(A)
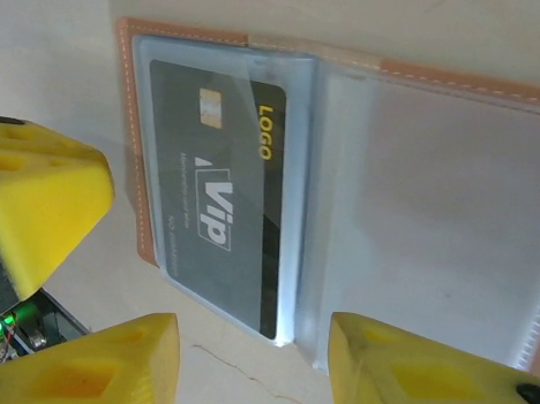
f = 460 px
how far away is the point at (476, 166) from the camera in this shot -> Around 104 mm.
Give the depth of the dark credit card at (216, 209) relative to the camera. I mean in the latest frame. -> Looks like 147 mm.
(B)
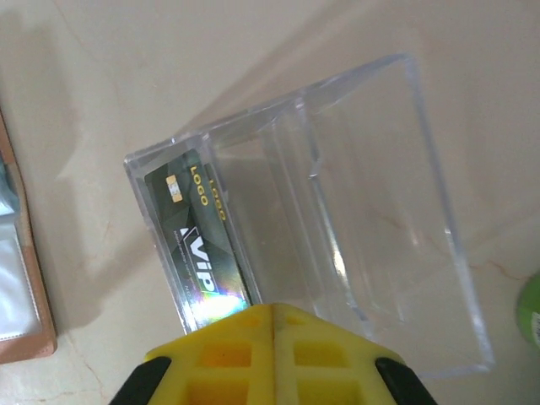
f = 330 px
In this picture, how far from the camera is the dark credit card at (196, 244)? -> Roughly 132 mm from the viewpoint.
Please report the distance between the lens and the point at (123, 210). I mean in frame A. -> Estimated at 211 mm.
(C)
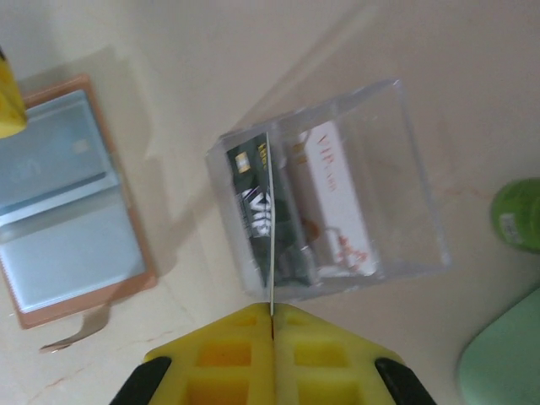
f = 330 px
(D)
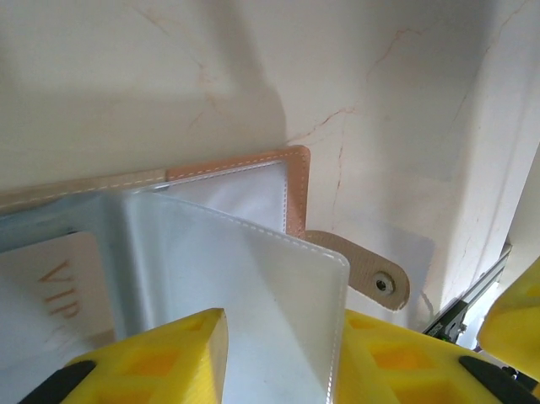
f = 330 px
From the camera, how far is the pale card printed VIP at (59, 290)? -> It's roughly 81 mm from the lens.
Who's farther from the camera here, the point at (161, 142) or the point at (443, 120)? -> It would be the point at (443, 120).
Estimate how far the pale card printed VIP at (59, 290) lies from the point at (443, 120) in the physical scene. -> About 228 mm apart.
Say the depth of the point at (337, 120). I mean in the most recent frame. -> Around 145 mm.
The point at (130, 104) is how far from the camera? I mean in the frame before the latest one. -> I'd say 234 mm.
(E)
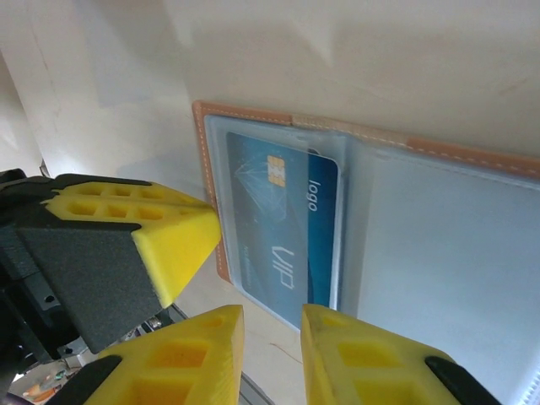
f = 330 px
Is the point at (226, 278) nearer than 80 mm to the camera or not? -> No
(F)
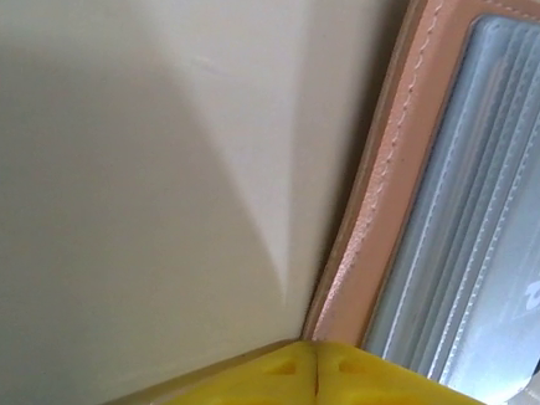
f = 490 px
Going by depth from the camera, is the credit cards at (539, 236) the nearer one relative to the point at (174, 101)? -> No
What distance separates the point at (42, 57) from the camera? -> I'd estimate 48 mm.
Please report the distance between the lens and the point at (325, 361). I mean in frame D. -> It's 76 mm away.
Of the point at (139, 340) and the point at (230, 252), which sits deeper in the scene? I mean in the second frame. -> The point at (139, 340) is the more distant one.
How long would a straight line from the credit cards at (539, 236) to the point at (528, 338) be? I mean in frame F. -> About 35 mm apart.
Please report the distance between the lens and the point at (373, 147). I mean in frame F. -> Somewhere near 74 mm.
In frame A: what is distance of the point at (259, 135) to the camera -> Depth: 124 mm.
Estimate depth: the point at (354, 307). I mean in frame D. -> Somewhere near 216 mm.
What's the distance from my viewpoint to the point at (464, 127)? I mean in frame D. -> Somewhere near 246 mm.
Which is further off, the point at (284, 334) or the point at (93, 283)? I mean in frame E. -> The point at (284, 334) lies farther out.
